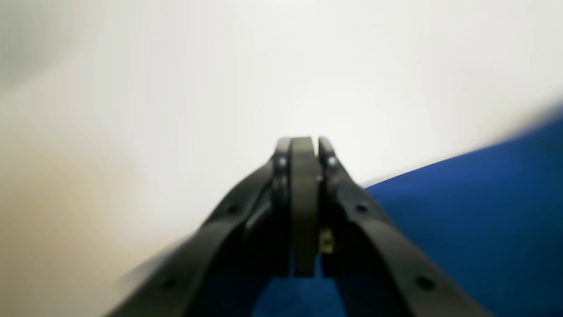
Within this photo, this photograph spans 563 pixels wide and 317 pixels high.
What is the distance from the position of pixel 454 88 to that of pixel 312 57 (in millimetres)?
94

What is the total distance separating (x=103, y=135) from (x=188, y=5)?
104 mm

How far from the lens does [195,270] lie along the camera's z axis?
6.6 cm

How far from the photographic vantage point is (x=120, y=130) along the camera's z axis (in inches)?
8.26

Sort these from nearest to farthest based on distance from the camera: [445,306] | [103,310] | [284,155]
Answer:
[445,306]
[284,155]
[103,310]

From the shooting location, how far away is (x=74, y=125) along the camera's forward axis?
21.3cm

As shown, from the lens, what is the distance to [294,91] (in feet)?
0.696

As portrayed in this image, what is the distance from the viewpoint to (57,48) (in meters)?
0.229

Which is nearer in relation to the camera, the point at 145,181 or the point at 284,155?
the point at 284,155

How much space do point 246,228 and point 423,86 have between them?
6.91 inches

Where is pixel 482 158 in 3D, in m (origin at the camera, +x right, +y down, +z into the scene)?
(0.123, 0.000, 0.194)

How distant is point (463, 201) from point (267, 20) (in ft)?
0.560

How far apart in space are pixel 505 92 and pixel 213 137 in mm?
188

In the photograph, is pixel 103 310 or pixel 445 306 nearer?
pixel 445 306

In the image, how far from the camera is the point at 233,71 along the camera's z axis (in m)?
0.218

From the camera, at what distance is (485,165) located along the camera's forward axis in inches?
7.54

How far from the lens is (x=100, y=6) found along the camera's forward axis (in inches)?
9.34

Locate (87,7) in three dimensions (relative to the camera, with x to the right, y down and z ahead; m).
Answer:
(-0.132, -0.103, 0.237)

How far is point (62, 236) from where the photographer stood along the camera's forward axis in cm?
19.4

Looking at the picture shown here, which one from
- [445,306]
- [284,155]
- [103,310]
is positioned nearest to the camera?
[445,306]

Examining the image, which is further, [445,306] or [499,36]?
[499,36]

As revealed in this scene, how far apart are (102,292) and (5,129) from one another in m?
0.121

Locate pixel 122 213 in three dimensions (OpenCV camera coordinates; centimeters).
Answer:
(-9.2, 3.2, 19.5)
